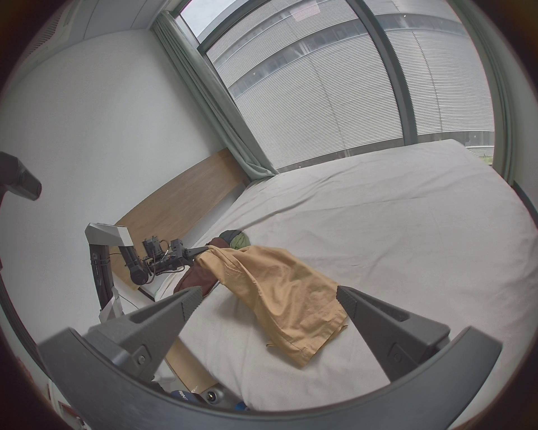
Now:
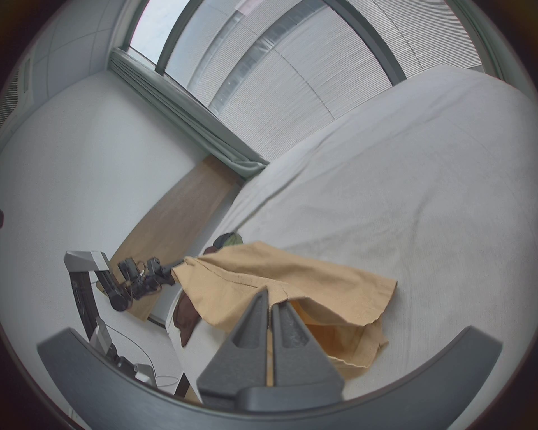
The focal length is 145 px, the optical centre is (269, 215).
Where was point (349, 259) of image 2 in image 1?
[332, 275]
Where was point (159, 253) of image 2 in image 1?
[162, 231]
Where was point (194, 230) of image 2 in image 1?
[197, 216]
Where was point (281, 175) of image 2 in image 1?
[289, 193]
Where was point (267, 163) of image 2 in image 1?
[276, 173]
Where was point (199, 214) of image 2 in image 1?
[204, 203]
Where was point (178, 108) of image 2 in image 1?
[209, 96]
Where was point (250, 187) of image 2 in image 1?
[256, 191]
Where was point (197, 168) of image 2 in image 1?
[211, 158]
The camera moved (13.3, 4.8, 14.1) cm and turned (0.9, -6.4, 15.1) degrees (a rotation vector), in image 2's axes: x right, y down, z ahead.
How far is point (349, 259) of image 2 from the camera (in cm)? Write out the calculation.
Same point in image 1: (332, 275)
Lens distortion: too large to triangulate
Depth by eye: about 22.5 cm
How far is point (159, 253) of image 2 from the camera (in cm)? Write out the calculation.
Same point in image 1: (162, 231)
Lens distortion: too large to triangulate
Depth by eye: about 80.9 cm
